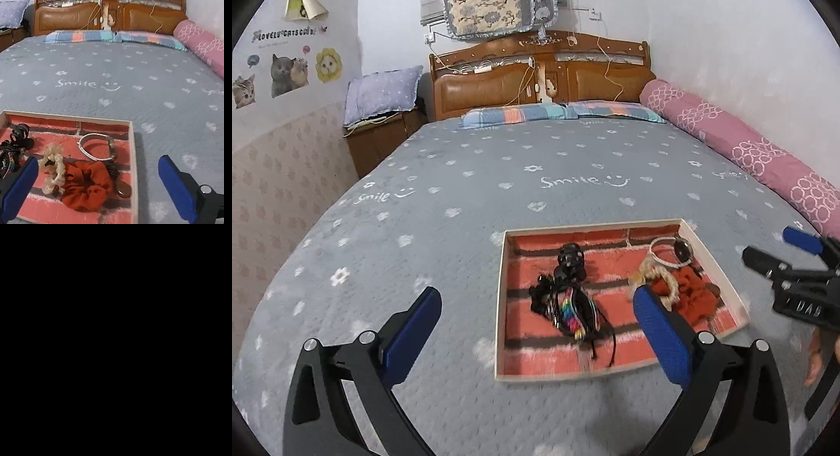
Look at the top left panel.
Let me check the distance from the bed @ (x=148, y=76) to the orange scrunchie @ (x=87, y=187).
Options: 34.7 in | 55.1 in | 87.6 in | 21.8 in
21.8 in
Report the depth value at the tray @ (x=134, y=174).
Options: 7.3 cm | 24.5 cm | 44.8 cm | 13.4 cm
24.5 cm
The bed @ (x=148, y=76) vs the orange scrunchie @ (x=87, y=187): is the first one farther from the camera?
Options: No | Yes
Yes
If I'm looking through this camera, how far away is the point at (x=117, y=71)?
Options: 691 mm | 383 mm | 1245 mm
691 mm
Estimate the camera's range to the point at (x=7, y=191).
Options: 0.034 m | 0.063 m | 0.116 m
0.063 m
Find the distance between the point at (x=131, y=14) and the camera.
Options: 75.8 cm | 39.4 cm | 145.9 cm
145.9 cm
